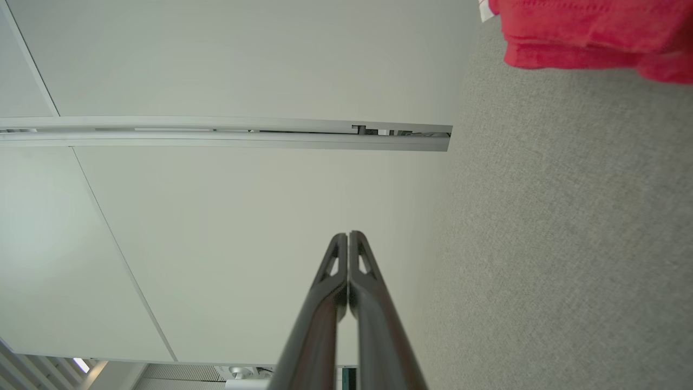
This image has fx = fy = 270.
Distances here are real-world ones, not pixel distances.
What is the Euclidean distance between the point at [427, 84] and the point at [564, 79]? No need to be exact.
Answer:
Close to 0.49 metres.
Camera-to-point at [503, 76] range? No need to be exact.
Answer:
Estimated at 0.24 metres.
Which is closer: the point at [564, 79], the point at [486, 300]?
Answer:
The point at [564, 79] is closer to the camera.
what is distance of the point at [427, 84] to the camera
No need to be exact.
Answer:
It's about 0.61 metres away.
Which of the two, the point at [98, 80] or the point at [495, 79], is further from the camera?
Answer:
The point at [98, 80] is more distant.
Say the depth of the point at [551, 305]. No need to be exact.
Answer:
I'd estimate 0.17 metres.
